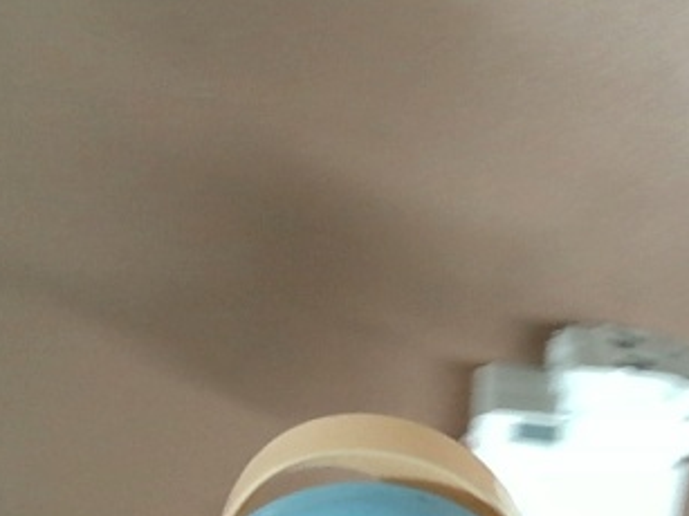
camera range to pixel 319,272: 271 millimetres
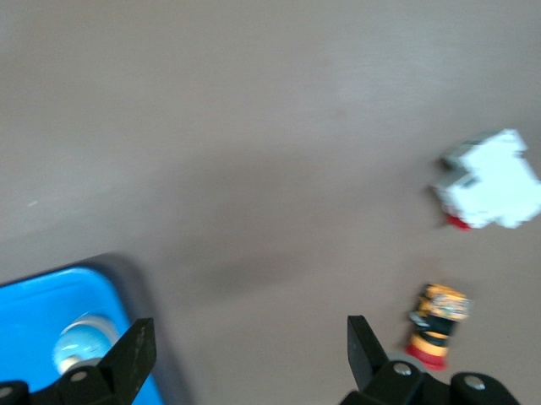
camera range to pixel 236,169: 317 millimetres
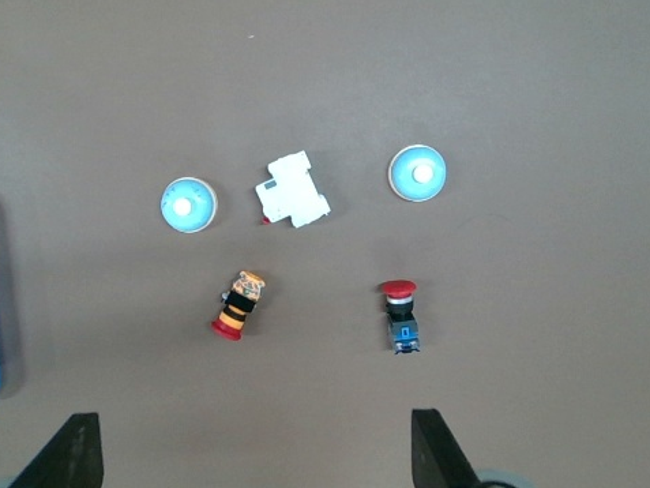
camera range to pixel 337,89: 596 millimetres
